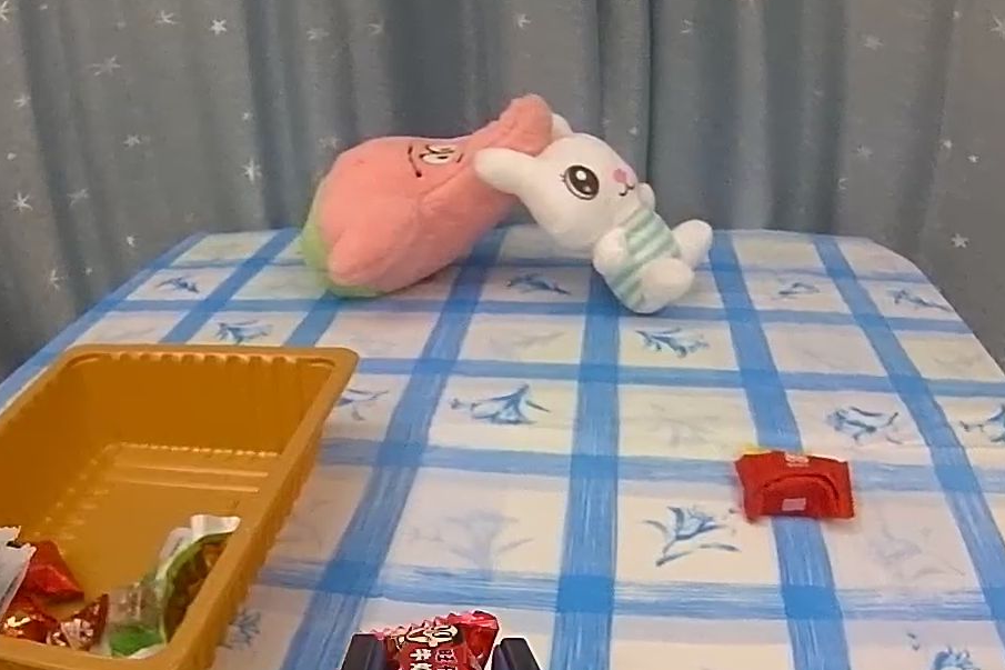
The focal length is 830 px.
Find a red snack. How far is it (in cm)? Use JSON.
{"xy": [782, 485], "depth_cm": 42.4}
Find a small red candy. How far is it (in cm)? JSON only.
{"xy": [48, 580], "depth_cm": 40.4}
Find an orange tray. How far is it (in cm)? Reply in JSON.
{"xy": [116, 445], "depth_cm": 54.1}
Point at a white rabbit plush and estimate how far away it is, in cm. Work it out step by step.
Pixel: (579, 189)
Edge pixels: (539, 153), (690, 286)
Apparent span = √((690 − 539)² + (286 − 153)²) = 201 px
Real span ≈ 15.4 cm
Depth = focal length × real span ÷ apparent span = 830 × 15.4 ÷ 201 = 63.6 cm
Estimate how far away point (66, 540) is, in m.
0.464
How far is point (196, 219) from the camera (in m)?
0.964
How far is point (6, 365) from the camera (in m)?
1.190
